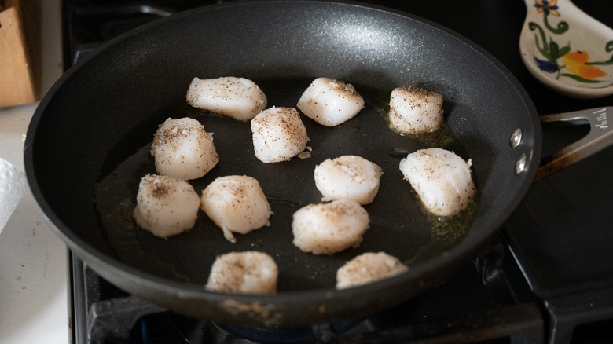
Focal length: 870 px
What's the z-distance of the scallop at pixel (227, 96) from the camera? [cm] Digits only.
49.2

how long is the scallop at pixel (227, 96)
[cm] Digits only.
4.6

